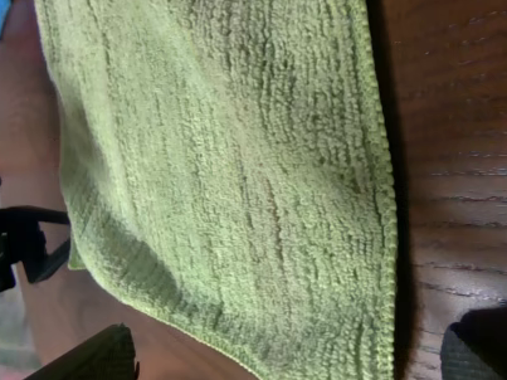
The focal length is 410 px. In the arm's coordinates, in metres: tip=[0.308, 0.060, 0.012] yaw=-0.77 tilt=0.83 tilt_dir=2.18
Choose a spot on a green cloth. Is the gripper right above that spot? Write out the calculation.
Green cloth: pixel (228, 191)
Spot straight below the gripper: (347, 317)
Offset right in the image ≈ -0.062 m
Offset up in the image ≈ 0.022 m
Image right, in the arm's axes = (cos(yaw), sin(yaw)) = (cos(-0.77), sin(-0.77)) = (0.718, -0.696)
Image up, in the arm's axes = (-sin(yaw), cos(yaw)) = (0.696, 0.718)
Move = offset right · image right + offset up · image up = -0.062 · (0.718, -0.696) + 0.022 · (0.696, 0.718) = (-0.029, 0.059) m
New position = tip + move = (0.308, 0.060) + (-0.029, 0.059) = (0.279, 0.119) m
Distance to move = √((-0.029)² + 0.059²) = 0.066 m
Lined up (within 0.02 m)? 0.066 ≥ 0.02, so no
